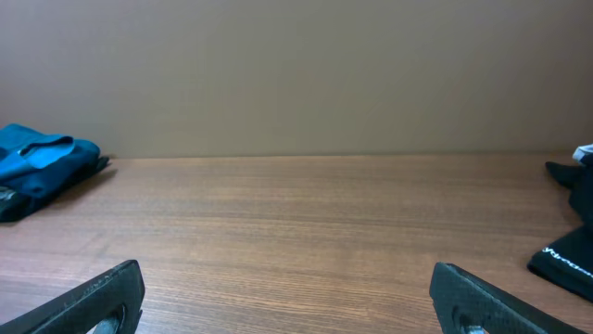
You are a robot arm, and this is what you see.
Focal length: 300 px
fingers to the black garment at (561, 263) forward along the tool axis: 16.7 centimeters
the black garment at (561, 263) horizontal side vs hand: Right
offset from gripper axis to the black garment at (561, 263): Right 27.3 centimeters, down 14.7 centimeters
